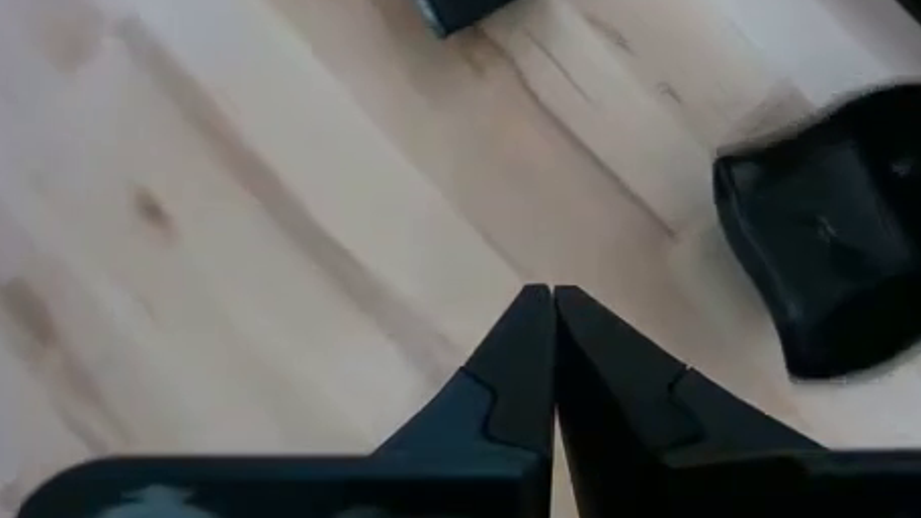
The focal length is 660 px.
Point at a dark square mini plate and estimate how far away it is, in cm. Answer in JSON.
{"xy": [867, 225], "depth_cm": 23.2}
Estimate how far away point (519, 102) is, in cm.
26.4
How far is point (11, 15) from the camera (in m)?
0.28
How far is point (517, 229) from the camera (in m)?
0.26
